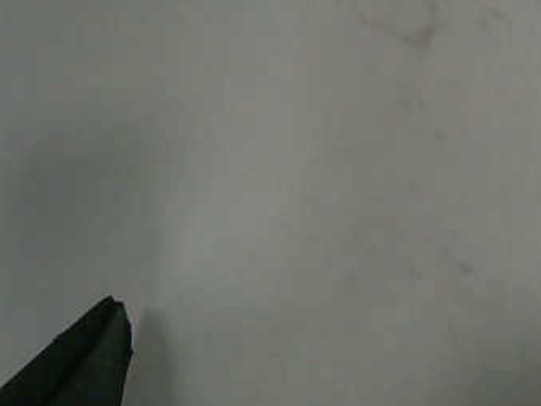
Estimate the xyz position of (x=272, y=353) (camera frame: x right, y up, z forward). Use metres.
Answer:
(0.000, -0.025, 0.107)

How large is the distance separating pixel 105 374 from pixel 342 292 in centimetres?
4.1

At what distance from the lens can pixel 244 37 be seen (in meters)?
0.124

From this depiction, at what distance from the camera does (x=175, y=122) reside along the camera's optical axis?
11.8cm

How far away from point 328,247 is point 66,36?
0.063 meters

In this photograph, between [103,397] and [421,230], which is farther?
[421,230]

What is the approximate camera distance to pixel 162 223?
0.369ft

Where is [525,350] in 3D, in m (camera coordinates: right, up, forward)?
(0.044, -0.026, 0.110)

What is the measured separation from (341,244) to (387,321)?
1.5cm

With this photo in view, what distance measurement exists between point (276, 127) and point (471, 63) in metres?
0.043

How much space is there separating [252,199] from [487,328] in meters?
0.047

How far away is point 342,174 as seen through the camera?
0.384 ft

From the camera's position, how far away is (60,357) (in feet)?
0.280

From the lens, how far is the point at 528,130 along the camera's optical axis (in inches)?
4.85

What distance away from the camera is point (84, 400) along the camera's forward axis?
87mm

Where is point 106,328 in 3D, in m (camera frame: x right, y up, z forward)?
(-0.023, -0.018, 0.094)

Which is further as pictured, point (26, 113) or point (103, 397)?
point (26, 113)

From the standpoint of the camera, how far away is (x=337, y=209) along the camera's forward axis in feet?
0.377

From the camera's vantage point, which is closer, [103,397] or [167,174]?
[103,397]

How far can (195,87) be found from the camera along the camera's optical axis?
120 millimetres

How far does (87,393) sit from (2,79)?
62 mm
